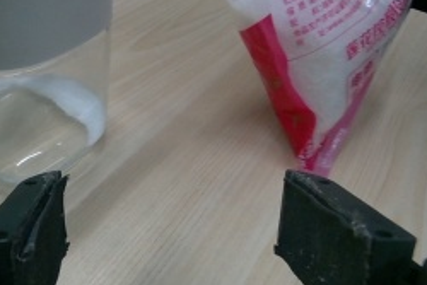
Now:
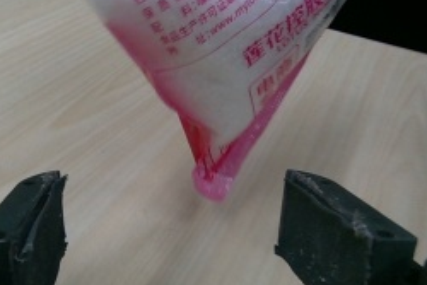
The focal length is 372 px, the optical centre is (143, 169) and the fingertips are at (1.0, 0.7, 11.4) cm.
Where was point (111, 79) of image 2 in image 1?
[182, 13]
